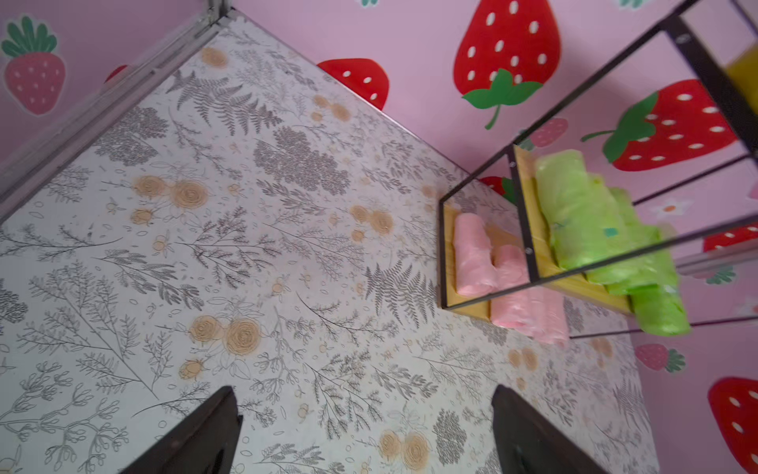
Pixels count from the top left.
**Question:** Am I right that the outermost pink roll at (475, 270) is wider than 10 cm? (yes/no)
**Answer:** no

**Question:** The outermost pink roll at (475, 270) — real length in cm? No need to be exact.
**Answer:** 14 cm

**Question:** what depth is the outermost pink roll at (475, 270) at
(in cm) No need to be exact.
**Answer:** 43 cm

